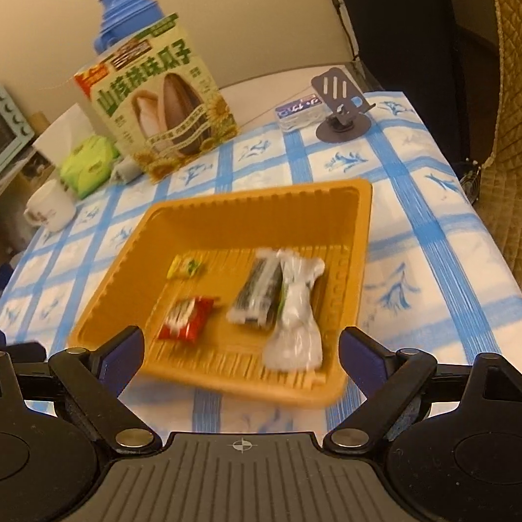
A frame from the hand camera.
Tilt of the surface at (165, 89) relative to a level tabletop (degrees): 90
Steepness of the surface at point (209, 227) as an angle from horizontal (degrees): 75
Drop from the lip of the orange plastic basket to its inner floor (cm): 6.4
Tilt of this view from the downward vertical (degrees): 47
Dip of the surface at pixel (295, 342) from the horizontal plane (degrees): 8
